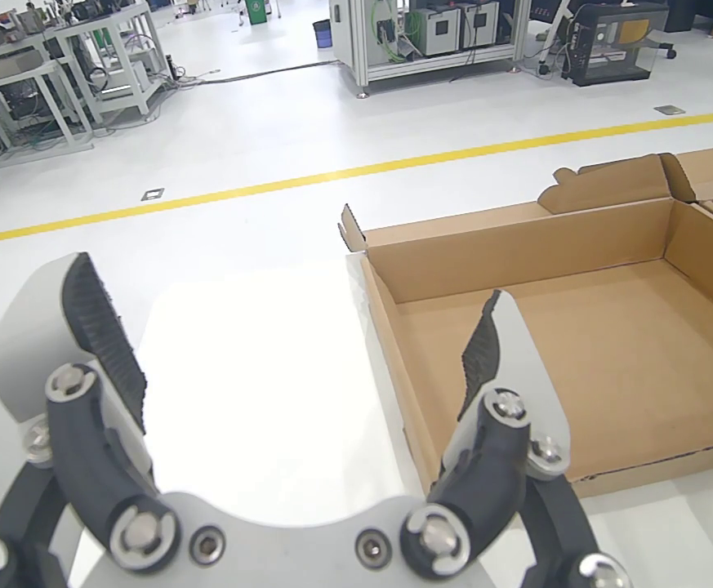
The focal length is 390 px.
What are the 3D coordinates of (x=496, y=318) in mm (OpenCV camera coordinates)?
(37, 7, 112)

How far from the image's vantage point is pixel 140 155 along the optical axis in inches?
99.10

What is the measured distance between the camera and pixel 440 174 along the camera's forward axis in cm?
198.4

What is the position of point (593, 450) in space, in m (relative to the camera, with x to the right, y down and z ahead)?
(0.164, 0.109, 0.299)

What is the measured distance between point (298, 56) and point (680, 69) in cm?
306.2

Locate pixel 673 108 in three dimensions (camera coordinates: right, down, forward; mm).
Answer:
(1782, -1042, 2322)

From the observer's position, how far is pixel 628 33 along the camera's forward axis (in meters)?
2.567

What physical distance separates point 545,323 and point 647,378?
0.276 feet

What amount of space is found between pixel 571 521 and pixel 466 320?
323 millimetres

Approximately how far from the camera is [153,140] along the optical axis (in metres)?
2.686

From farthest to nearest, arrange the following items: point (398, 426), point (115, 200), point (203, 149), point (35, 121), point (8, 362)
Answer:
1. point (35, 121)
2. point (203, 149)
3. point (115, 200)
4. point (398, 426)
5. point (8, 362)

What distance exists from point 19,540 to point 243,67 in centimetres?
446.2

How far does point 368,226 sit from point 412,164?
567 mm

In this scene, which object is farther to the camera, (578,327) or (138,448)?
(578,327)

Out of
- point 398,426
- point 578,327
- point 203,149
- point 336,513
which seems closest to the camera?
point 336,513

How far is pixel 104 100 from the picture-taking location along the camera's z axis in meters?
3.000

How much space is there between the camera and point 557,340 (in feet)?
1.223

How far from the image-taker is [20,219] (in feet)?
6.651

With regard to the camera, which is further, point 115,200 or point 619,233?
point 115,200

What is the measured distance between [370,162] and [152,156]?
1.560 meters

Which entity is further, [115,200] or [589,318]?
[115,200]

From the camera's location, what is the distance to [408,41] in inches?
110.18

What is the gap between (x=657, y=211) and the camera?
0.419 meters
